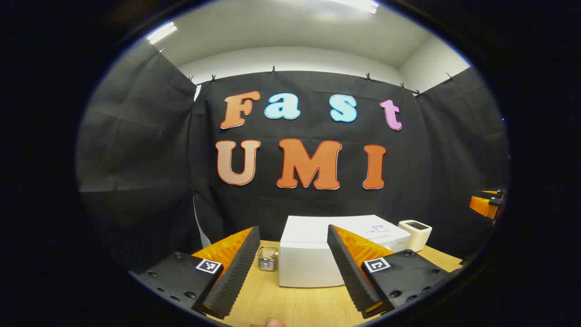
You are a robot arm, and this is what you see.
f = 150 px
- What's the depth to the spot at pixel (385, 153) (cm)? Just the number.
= 82
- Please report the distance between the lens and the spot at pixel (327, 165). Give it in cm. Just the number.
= 84
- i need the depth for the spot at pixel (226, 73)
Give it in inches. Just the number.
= 39
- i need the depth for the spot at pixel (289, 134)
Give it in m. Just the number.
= 0.87
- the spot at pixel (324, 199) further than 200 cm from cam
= nope
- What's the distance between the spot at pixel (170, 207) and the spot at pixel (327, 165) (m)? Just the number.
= 1.02
